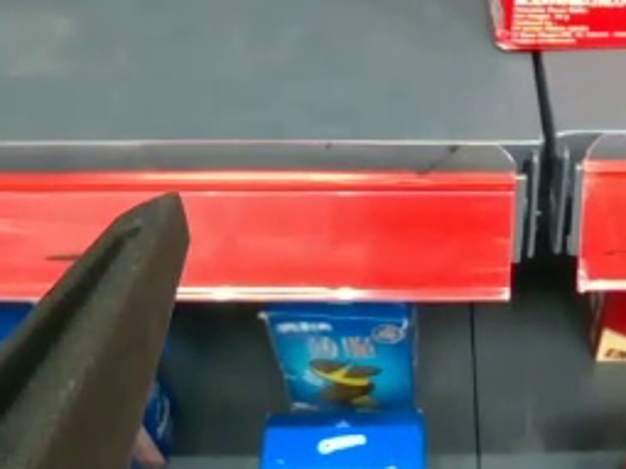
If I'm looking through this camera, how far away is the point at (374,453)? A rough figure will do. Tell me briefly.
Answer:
Estimated at 47cm.
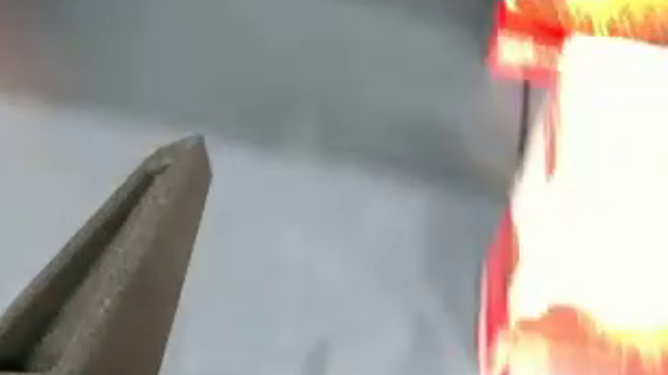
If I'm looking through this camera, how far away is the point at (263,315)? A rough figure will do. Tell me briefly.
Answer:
Estimated at 32cm.
